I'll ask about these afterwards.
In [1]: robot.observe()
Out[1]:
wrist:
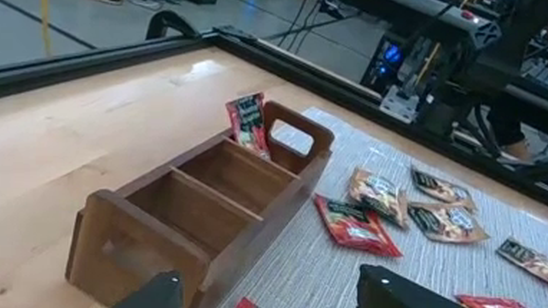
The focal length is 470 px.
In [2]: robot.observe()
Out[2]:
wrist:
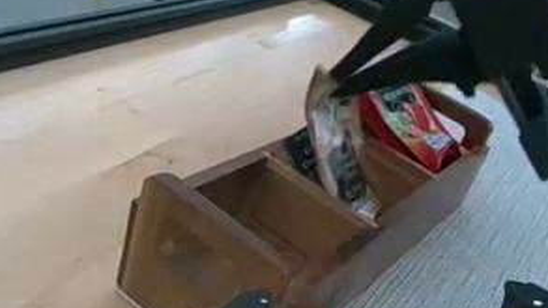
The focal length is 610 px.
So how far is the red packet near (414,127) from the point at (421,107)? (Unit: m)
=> A straight line from the red packet near (414,127) to the point at (421,107) would be 0.024 m long.
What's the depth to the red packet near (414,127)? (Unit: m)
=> The red packet near (414,127) appears at a camera distance of 0.373 m.
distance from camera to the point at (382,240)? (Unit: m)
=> Along the camera's viewing axis, the point at (382,240) is 0.293 m out.
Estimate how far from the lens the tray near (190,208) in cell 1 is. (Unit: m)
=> Seen from the camera, the tray near (190,208) in cell 1 lies at a depth of 0.295 m.
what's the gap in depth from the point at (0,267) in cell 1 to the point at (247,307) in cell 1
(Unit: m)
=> The offset in depth of the point at (247,307) in cell 1 relative to the point at (0,267) in cell 1 is 0.041 m.
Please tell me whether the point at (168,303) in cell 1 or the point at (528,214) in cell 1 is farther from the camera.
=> Comparing the point at (168,303) in cell 1 with the point at (528,214) in cell 1, the object at greater depth is the point at (528,214) in cell 1.
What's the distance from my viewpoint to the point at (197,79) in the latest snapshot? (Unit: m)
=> The image puts the point at (197,79) in the latest snapshot at a depth of 0.484 m.
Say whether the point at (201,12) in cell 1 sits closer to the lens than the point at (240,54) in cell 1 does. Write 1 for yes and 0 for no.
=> 0
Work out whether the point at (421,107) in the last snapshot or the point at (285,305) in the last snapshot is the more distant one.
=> Comparing the point at (421,107) in the last snapshot with the point at (285,305) in the last snapshot, the object at greater depth is the point at (421,107) in the last snapshot.
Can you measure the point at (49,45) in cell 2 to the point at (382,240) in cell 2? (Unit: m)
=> The actual distance between the point at (49,45) in cell 2 and the point at (382,240) in cell 2 is close to 0.283 m.
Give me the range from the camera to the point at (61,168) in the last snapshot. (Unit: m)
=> In camera coordinates, the point at (61,168) in the last snapshot has a depth of 0.338 m.
